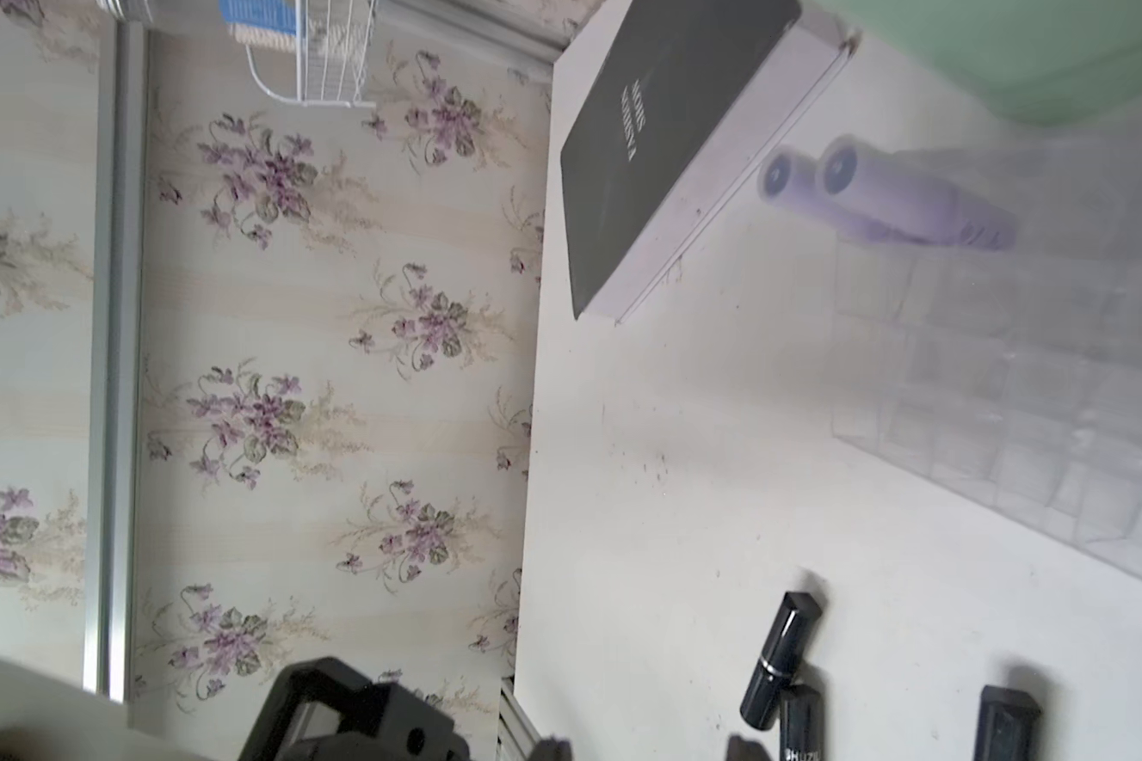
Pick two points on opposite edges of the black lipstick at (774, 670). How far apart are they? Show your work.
Actual span ≈ 7.6 cm
Edge pixels: (752, 726), (807, 593)
Apparent span = √((807 − 752)² + (726 − 593)²) = 144 px
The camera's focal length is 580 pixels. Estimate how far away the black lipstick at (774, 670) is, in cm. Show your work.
Distance = focal length × actual span / apparent span = 580 × 7.6 / 144 = 30.6 cm
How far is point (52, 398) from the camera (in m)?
0.507
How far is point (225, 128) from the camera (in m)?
0.551
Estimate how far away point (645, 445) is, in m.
0.452
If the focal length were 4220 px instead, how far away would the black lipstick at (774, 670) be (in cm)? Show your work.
Distance = focal length × actual span / apparent span = 4220 × 7.6 / 144 = 222.7 cm
